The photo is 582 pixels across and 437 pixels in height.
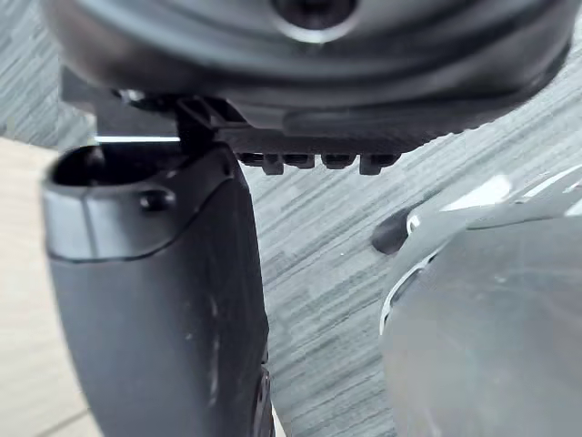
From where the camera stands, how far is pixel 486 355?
126mm

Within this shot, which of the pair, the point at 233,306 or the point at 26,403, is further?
the point at 26,403

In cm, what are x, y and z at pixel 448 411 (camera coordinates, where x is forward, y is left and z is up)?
(12.8, -7.2, -8.8)

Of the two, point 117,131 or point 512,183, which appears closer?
point 117,131

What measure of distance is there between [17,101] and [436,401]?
126.2cm

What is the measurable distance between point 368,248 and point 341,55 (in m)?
0.574

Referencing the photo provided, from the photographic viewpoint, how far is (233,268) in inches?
2.63

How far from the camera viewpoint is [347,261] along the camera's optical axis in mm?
603

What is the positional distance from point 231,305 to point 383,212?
0.561 meters

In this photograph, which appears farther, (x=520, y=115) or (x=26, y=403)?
(x=520, y=115)

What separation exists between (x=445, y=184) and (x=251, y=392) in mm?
585

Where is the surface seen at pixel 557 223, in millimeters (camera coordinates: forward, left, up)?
(127, -124, 1)

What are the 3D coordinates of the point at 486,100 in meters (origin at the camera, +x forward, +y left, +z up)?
(0.055, -0.039, 0.025)

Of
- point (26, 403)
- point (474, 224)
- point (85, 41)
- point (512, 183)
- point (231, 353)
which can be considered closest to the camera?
point (85, 41)

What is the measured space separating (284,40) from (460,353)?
0.162 m

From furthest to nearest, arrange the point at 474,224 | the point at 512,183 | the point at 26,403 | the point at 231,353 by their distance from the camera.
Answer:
the point at 512,183, the point at 26,403, the point at 474,224, the point at 231,353

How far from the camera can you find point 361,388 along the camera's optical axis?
1.918 ft

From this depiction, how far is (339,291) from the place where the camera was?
0.606m

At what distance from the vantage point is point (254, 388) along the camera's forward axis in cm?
7.8

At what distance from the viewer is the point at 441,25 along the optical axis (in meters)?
0.041

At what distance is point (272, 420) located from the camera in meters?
0.115

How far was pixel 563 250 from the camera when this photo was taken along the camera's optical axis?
0.378ft

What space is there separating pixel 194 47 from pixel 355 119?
3.2cm
